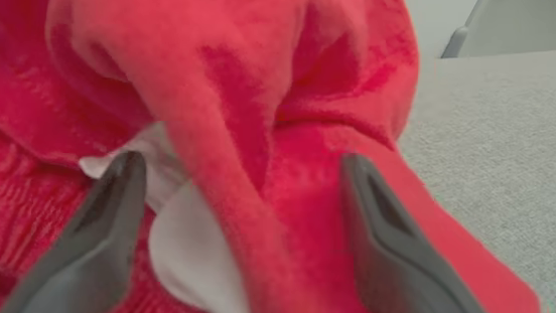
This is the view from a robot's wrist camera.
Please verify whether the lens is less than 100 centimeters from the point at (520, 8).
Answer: No.
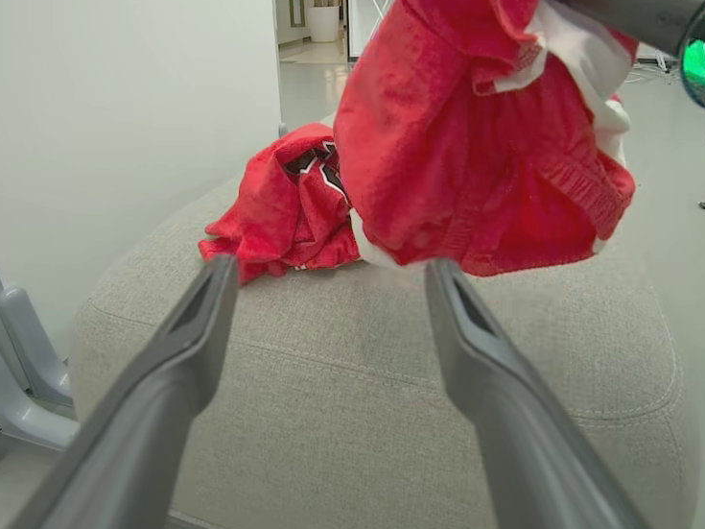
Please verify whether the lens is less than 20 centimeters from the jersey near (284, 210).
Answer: No.
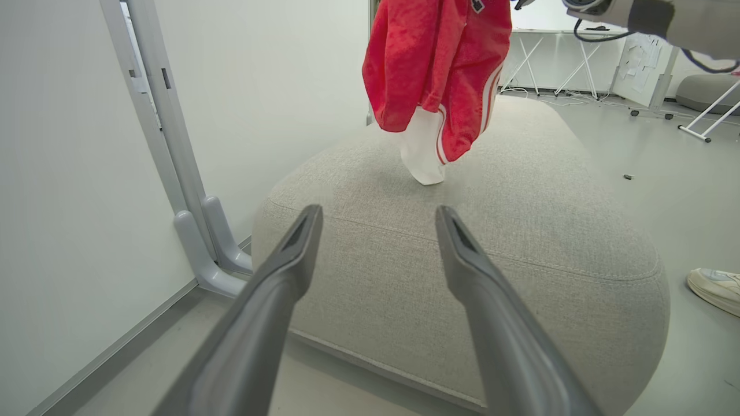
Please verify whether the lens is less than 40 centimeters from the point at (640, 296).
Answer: Yes.
